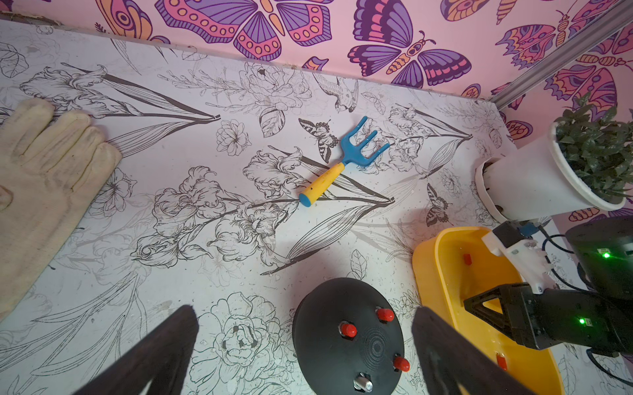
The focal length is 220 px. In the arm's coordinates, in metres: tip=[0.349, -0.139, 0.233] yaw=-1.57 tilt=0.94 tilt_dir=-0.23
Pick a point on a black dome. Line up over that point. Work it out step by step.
Black dome: at (328, 362)
Spot straight below the gripper: (254, 310)
Gap right in the image ≈ 0.059 m
Gap up in the image ≈ -0.039 m
Image right, in the arm's axes = (cos(yaw), sin(yaw)) = (cos(-1.57), sin(-1.57)) = (0.001, -1.000)
Image up, in the arm's axes = (-sin(yaw), cos(yaw)) = (1.000, 0.001)
Move = gap right × image right + gap up × image up = 0.059 × (0.001, -1.000) + (-0.039) × (1.000, 0.001) = (-0.039, -0.059) m
New position = tip + move = (0.349, -0.139) + (-0.039, -0.059) = (0.310, -0.198) m
Length of the move = √((-0.039)² + (-0.059)²) = 0.071 m
Lined up before moving (within 0.02 m)? 0.071 ≥ 0.02, so no
